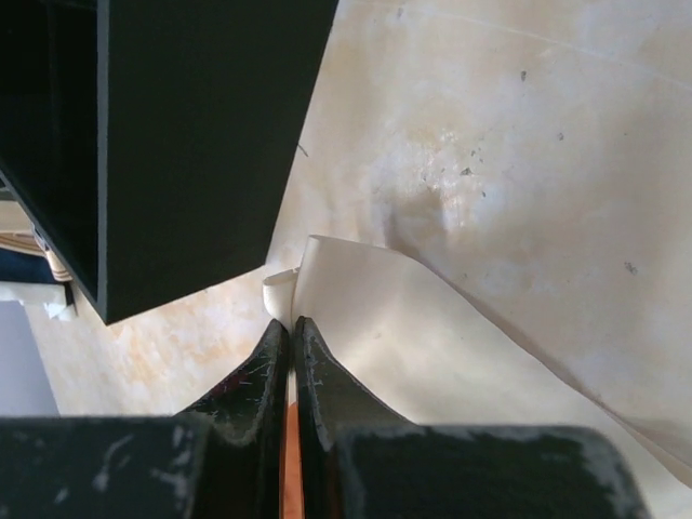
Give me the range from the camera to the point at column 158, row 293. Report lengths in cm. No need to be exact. approximately 17 centimetres
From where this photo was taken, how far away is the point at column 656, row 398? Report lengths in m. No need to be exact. approximately 0.12 metres
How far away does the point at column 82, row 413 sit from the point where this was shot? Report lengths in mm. approximately 539 millimetres
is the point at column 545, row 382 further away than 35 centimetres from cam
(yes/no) no
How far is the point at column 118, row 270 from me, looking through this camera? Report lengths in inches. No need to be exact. approximately 6 inches
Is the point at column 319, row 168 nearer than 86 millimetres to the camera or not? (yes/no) no
